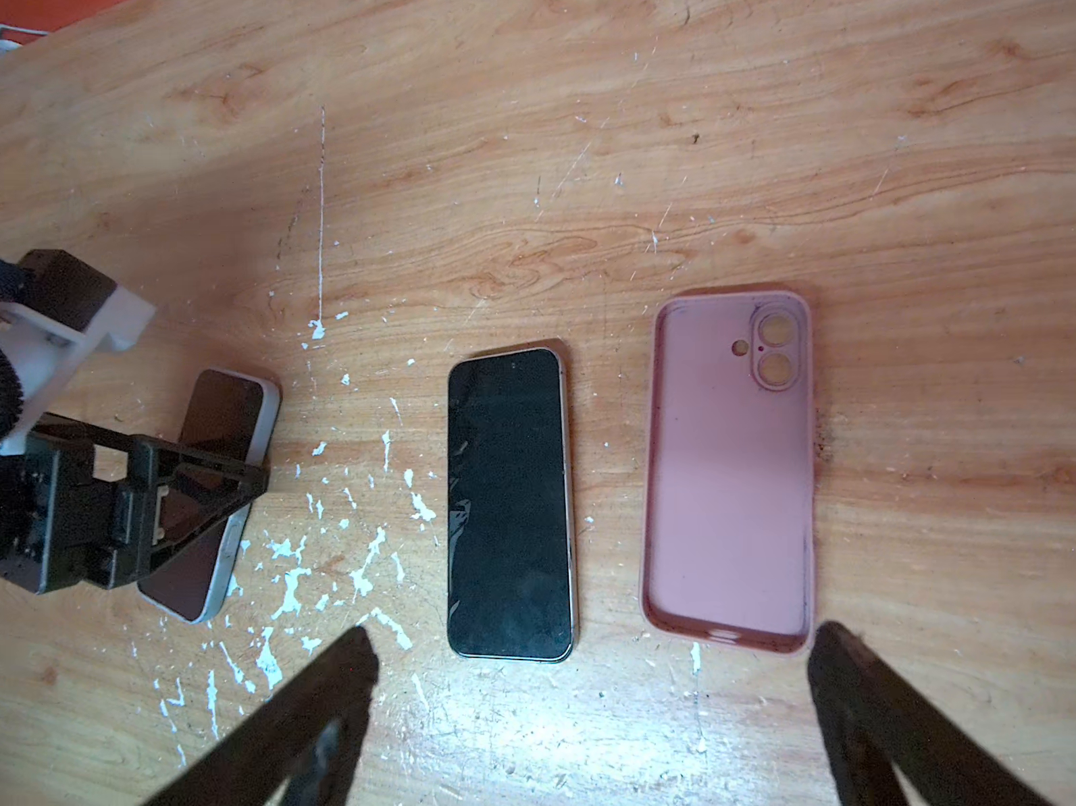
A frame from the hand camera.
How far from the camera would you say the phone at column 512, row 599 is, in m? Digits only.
0.228
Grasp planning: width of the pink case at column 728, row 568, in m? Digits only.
0.074
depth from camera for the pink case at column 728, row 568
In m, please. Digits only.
0.206
